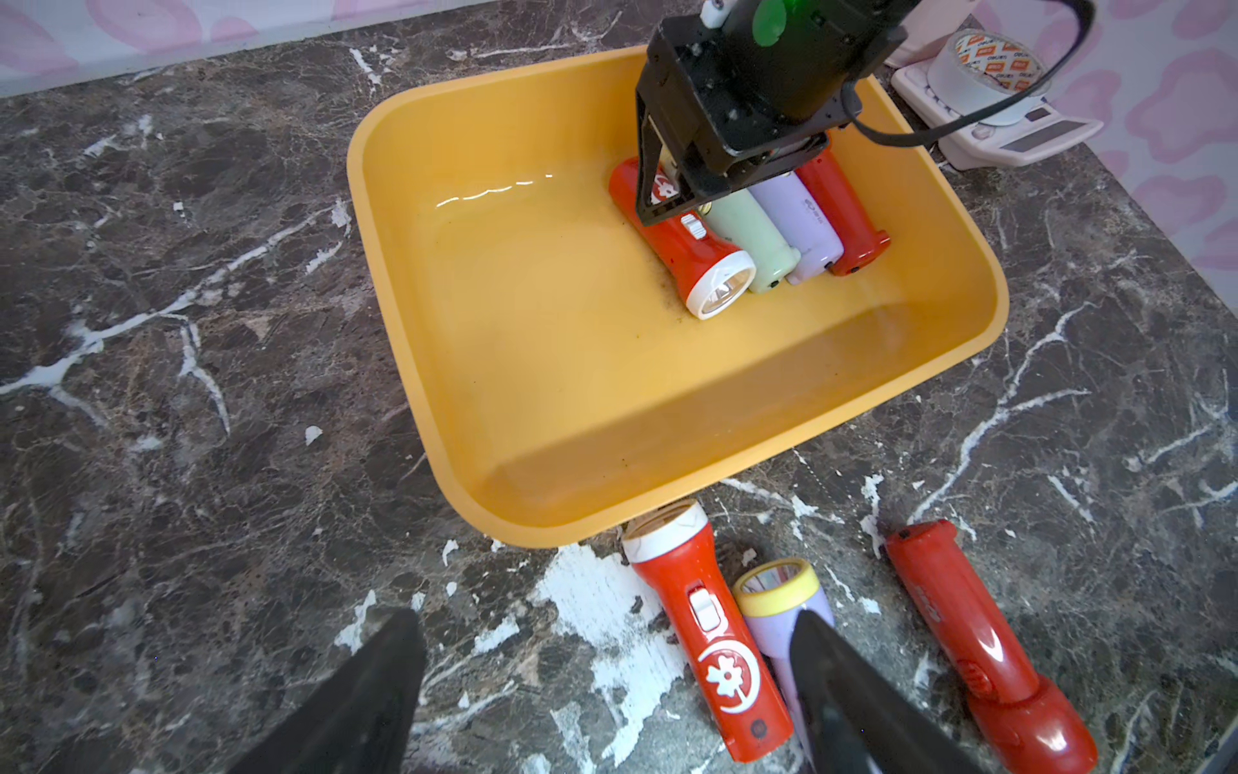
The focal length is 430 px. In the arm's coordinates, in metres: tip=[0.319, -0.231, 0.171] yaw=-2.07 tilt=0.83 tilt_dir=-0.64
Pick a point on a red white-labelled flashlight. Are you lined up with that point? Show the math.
Red white-labelled flashlight: at (668, 538)
Where the gripper would land if it went straight down: (563, 584)
Gap right in the picture ≈ 0.048 m
Gap up in the picture ≈ 0.022 m
Picture right, in the arm's axes = (cos(yaw), sin(yaw)) = (cos(-2.07), sin(-2.07)) = (-0.479, -0.878)
Picture up, in the arm's axes = (-sin(yaw), cos(yaw)) = (0.878, -0.479)
Move = gap right × picture right + gap up × picture up = 0.048 × (-0.479, -0.878) + 0.022 × (0.878, -0.479) = (-0.004, -0.053) m
New position = tip + move = (0.319, -0.231) + (-0.004, -0.053) = (0.315, -0.284) m
Distance to move = √((-0.004)² + (-0.053)²) = 0.053 m
Lined up (within 0.02 m)? 0.053 ≥ 0.02, so no
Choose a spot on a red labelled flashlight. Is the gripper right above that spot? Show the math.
Red labelled flashlight: at (1029, 721)
Where the gripper would land if it went straight down: (563, 584)
Gap right in the picture ≈ 0.242 m
Gap up in the picture ≈ -0.061 m
Picture right, in the arm's axes = (cos(yaw), sin(yaw)) = (cos(-2.07), sin(-2.07)) = (-0.479, -0.878)
Picture up, in the arm's axes = (-sin(yaw), cos(yaw)) = (0.878, -0.479)
Move = gap right × picture right + gap up × picture up = 0.242 × (-0.479, -0.878) + (-0.061) × (0.878, -0.479) = (-0.169, -0.183) m
New position = tip + move = (0.319, -0.231) + (-0.169, -0.183) = (0.150, -0.414) m
Distance to move = √((-0.169)² + (-0.183)²) = 0.249 m
Lined up (within 0.02 m)? 0.249 ≥ 0.02, so no
